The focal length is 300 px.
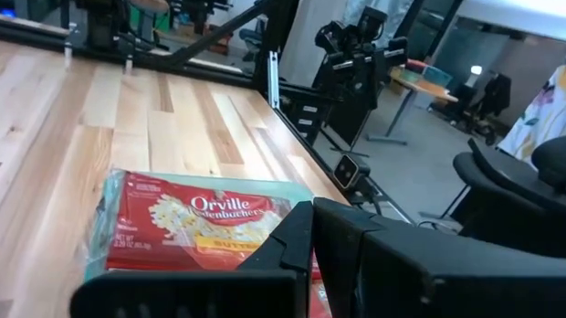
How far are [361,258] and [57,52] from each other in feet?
2.623

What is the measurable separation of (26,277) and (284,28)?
729mm

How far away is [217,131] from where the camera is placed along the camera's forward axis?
549mm

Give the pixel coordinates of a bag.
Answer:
[199, 213]

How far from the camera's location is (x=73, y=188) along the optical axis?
0.325 m

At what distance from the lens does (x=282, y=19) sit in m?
0.766

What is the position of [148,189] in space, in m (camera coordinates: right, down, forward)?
(-0.114, 0.026, 0.250)

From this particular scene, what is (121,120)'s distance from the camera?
48.1 cm

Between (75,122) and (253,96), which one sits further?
(253,96)

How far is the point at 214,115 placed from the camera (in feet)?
1.992

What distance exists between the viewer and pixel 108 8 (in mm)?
572

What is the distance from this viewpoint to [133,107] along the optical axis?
532mm

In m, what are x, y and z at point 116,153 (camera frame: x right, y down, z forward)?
(-0.230, -0.008, 0.407)

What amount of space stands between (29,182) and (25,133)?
0.115 meters

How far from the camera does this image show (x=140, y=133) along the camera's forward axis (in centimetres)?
46.2

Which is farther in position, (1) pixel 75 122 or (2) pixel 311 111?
(2) pixel 311 111

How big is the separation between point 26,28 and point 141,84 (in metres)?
0.257

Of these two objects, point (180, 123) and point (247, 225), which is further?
point (180, 123)
